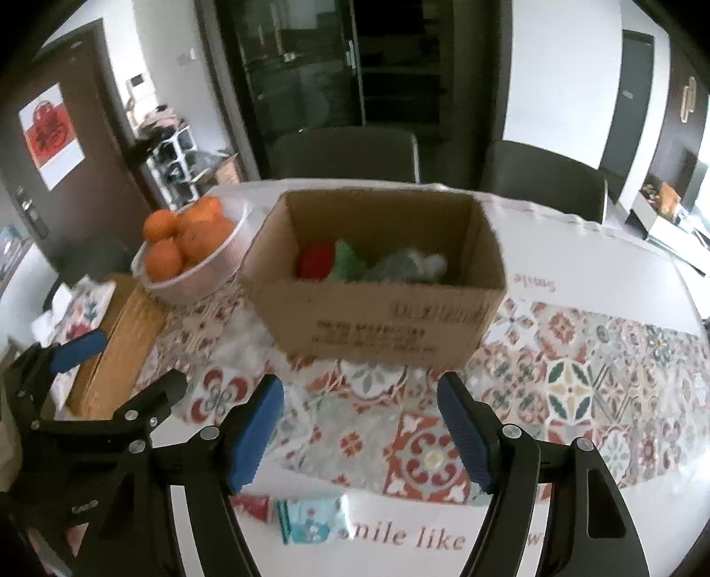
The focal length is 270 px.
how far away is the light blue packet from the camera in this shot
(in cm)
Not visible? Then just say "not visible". 20.6
